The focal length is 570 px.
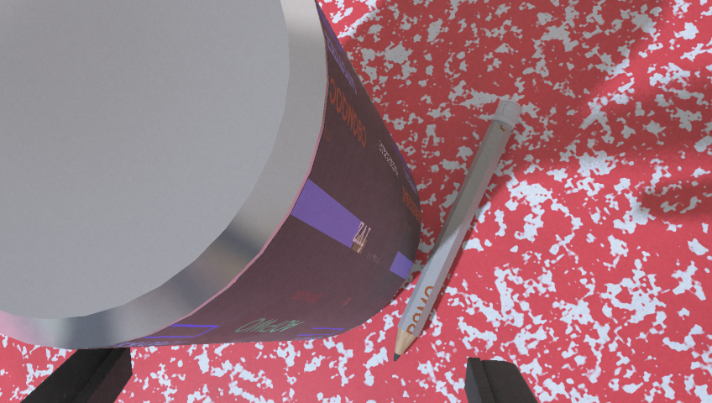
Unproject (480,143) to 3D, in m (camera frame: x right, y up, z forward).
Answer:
(0.040, 0.018, 0.180)

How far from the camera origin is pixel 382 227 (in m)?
0.123

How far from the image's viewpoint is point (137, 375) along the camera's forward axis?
191 mm

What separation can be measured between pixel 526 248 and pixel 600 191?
0.090ft

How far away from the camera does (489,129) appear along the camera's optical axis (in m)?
0.175

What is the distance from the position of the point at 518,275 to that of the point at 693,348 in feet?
0.161

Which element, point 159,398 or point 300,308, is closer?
point 300,308

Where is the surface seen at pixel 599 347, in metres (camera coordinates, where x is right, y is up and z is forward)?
(0.068, -0.041, 0.159)

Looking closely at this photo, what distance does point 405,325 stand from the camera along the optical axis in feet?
0.546

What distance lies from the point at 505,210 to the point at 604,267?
0.107 feet

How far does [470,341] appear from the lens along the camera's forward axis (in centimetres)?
16.8

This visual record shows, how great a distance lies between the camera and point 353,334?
0.176 meters

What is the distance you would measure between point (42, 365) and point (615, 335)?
190mm

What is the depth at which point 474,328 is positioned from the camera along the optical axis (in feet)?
0.551

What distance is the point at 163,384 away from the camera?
0.616ft

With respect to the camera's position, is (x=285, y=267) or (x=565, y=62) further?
(x=565, y=62)

